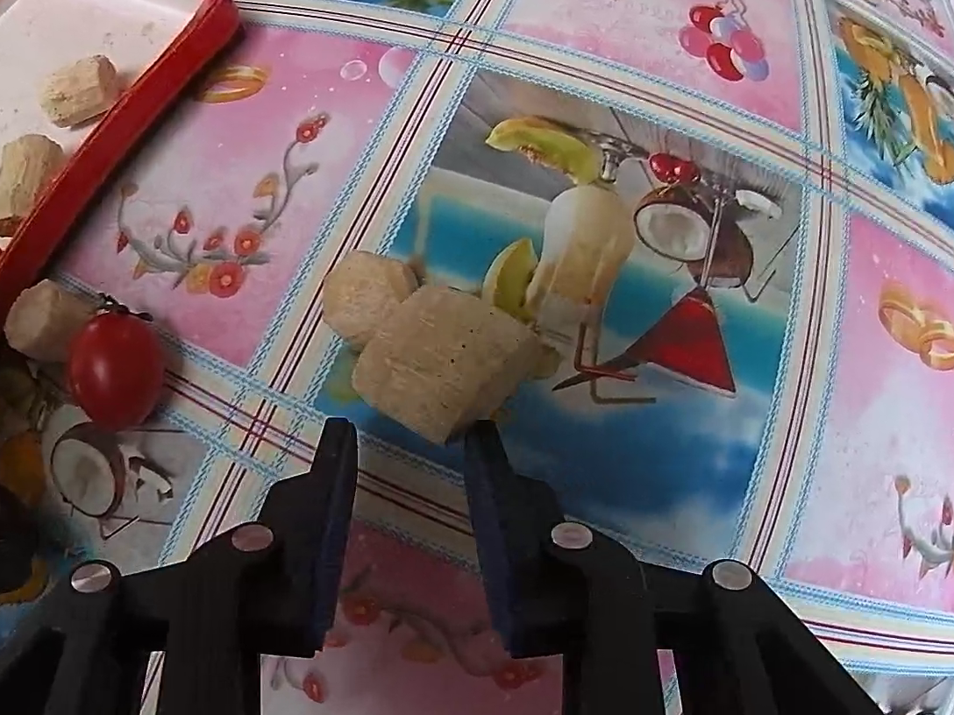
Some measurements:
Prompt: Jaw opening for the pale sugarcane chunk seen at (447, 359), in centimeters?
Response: around 3.2 cm

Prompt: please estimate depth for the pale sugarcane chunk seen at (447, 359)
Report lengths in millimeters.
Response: around 117 mm

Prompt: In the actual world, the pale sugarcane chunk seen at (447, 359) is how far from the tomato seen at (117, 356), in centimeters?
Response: around 8.9 cm

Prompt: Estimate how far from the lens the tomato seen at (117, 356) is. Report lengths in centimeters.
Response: around 13.2 cm

